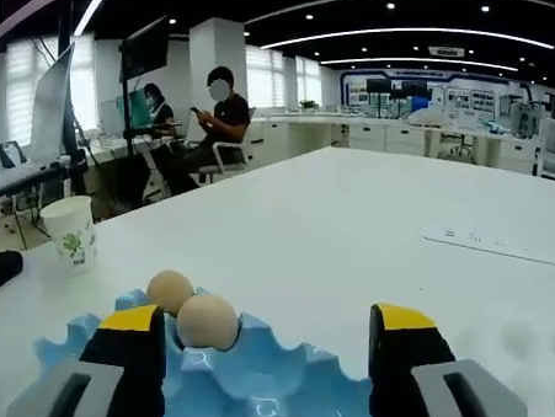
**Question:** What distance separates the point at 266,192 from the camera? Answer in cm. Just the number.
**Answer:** 52.0

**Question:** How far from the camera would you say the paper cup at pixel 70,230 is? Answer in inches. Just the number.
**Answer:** 8.8

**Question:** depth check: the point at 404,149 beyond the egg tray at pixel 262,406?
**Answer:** yes

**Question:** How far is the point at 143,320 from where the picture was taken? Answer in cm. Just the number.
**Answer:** 8.3

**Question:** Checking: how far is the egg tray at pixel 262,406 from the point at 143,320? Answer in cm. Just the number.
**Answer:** 6.8

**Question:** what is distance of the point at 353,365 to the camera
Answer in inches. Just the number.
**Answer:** 6.1

